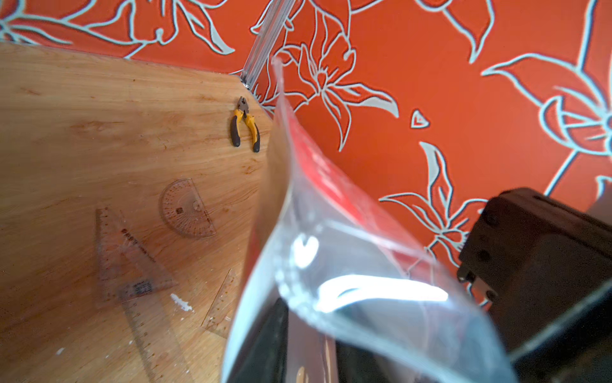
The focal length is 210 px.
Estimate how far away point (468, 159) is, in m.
0.443
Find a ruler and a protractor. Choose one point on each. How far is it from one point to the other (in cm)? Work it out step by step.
Ruler: at (144, 334), depth ≈ 21.6 cm
Protractor: at (187, 209), depth ≈ 31.3 cm
Difference in the image plane ≈ 10.8 cm
Depth difference = 31.3 − 21.6 = 9.7 cm
Straight-line distance = √(difference in the image plane² + depth difference²) = √(10.8² + 9.7²) = 14.5 cm
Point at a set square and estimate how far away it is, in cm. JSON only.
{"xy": [126, 259], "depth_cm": 24.1}
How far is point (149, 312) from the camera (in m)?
0.227
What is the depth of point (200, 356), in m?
0.231
